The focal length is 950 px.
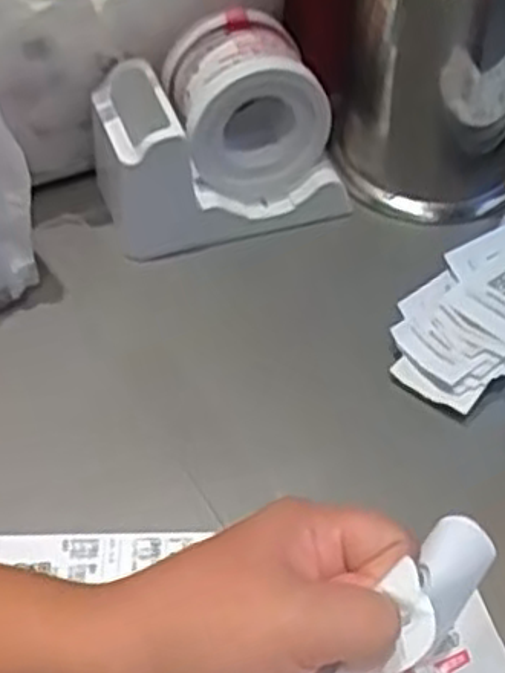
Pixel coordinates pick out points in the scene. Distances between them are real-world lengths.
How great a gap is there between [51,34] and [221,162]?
118 millimetres

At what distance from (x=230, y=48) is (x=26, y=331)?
20.9cm

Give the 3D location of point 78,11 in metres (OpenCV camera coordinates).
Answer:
(-0.094, -0.177, 0.588)

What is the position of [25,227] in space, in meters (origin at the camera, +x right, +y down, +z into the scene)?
(-0.127, -0.059, 0.577)

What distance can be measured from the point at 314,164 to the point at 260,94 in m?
0.069

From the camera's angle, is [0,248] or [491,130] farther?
[491,130]

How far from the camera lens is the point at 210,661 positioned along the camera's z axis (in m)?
0.262

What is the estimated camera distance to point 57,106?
2.087 feet

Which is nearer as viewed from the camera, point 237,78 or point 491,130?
point 237,78

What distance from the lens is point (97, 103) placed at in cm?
62.4

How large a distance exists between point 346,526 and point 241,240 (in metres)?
0.375

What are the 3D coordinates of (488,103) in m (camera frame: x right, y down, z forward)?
(0.157, -0.151, 0.648)

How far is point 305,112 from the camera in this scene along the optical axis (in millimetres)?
632

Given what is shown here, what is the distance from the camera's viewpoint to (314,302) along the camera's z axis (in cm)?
65.3

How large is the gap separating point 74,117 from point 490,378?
1.018 ft

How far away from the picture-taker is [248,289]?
65.3 centimetres

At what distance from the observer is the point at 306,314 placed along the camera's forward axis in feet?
2.151

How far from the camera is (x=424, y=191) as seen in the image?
2.256 feet

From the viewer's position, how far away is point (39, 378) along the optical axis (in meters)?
0.640

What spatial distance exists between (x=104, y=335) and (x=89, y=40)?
0.579ft
